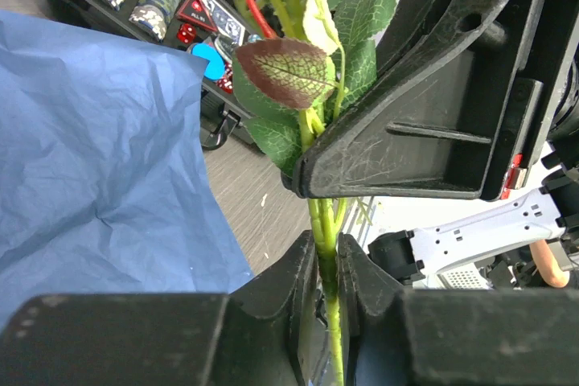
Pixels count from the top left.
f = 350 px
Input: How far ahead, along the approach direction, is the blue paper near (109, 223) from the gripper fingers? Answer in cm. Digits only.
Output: 10.7
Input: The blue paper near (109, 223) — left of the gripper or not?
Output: Yes
